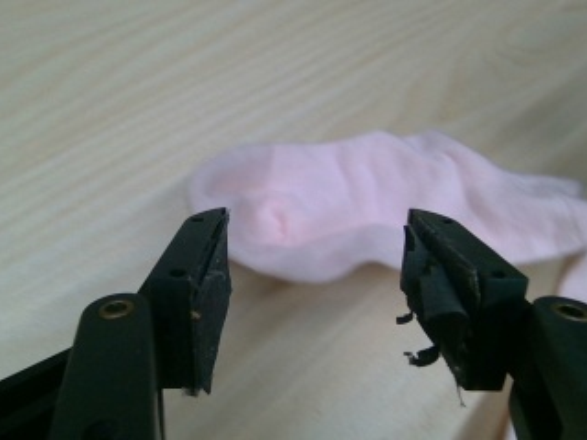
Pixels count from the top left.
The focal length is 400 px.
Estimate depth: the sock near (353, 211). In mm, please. Somewhere near 175 mm.
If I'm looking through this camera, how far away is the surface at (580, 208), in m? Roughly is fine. The depth is 0.19 m.
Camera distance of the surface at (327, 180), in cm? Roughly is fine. It's 18 cm away.
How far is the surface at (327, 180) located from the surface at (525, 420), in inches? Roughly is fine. The distance is about 5 in.
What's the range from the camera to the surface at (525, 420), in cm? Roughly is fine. 6 cm.
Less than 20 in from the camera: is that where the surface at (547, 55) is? Yep
